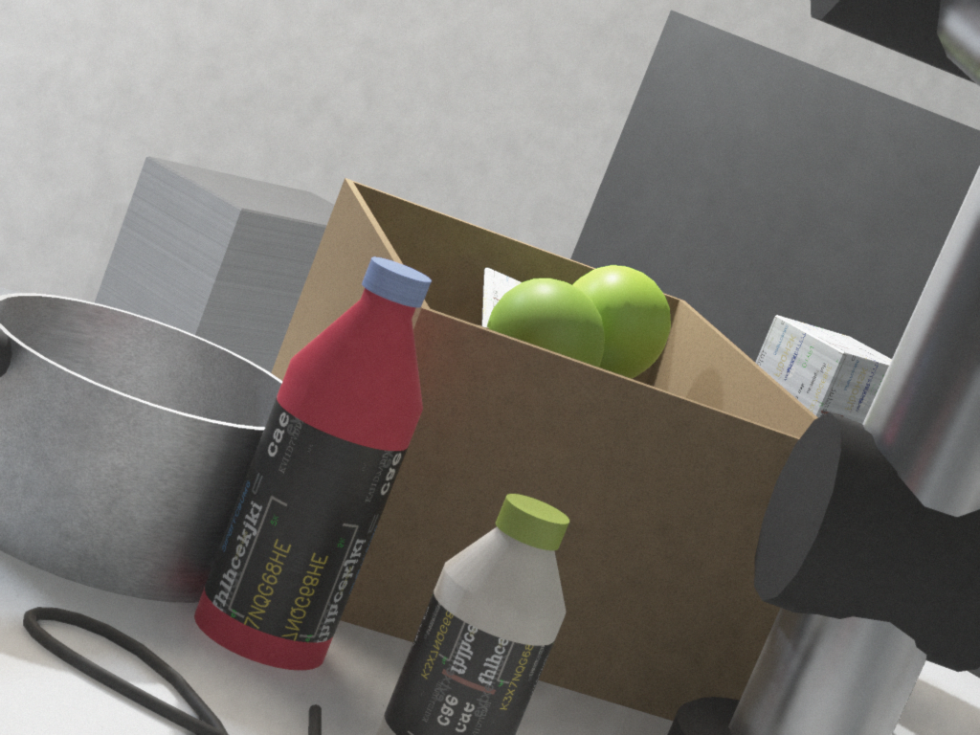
For this image, determine the depth of the pot at (116, 453). [mm] Leave out the unit. 936
Range to the bottle at (320, 479), in mm? Leave out the unit. 924
Say whether the spot at pixel (713, 400) sits closer to the lens than the spot at pixel (722, 415) does. No
Find the depth of the spot at pixel (523, 561). [mm] Leave out the unit. 867
